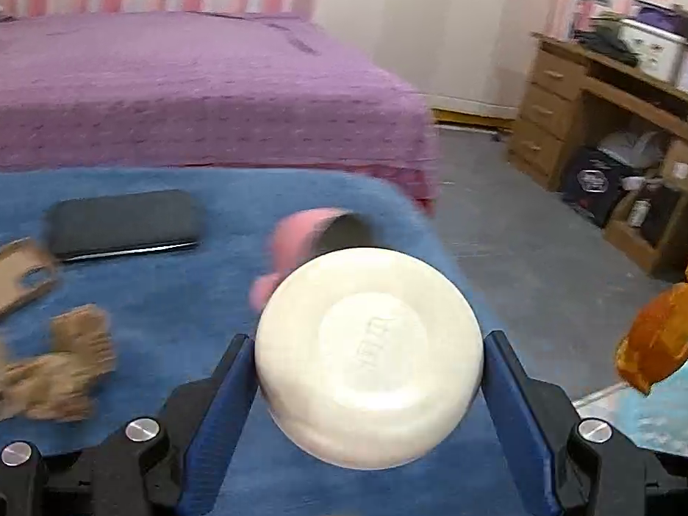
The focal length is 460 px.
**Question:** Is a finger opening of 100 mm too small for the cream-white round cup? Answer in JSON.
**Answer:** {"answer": false}

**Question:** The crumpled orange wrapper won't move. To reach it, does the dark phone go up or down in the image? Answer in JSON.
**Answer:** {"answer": "down"}

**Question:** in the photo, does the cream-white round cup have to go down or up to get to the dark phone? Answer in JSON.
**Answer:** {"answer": "up"}

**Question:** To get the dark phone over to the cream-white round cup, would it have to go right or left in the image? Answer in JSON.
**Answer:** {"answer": "right"}

